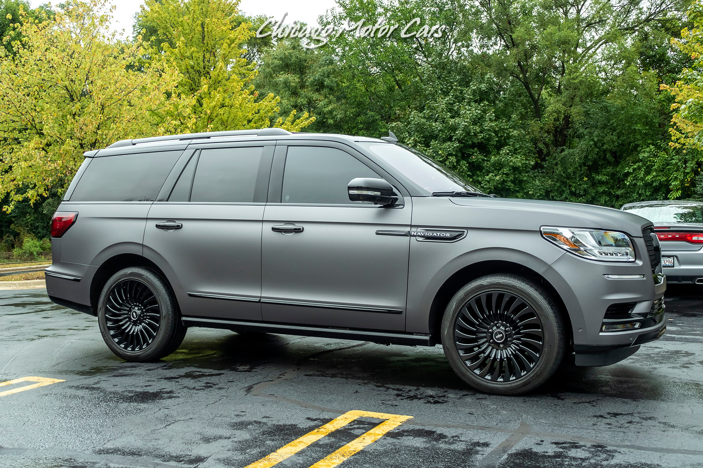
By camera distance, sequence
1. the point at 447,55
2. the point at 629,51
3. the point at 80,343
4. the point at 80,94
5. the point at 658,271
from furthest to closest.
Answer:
the point at 447,55
the point at 629,51
the point at 80,94
the point at 80,343
the point at 658,271

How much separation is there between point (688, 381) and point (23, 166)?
16.0 meters

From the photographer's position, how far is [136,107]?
17781mm

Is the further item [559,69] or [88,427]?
[559,69]

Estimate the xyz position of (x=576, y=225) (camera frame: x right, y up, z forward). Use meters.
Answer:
(1.57, 0.06, 4.55)

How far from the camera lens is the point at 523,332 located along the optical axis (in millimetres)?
4715

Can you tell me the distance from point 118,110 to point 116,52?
205cm

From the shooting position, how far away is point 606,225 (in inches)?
179

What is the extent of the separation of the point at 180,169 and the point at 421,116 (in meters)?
25.5

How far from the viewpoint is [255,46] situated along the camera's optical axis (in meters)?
49.8

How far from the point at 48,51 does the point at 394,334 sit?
1625 cm

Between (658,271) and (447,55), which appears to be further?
(447,55)

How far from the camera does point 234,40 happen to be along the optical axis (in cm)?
2088

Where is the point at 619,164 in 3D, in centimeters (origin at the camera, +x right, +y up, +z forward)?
(1387, 361, 3381)

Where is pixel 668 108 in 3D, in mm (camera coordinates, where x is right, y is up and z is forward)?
(15087, 5988, 31125)

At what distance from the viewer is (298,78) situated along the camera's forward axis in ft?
124

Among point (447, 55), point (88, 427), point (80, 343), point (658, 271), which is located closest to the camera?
point (88, 427)

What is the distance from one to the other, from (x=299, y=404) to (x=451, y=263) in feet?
4.94

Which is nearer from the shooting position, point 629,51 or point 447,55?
point 629,51

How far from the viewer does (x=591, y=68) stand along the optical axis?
31.4m

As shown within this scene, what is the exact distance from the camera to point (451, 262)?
4840mm

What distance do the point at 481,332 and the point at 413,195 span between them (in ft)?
3.83

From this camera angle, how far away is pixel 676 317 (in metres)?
8.77
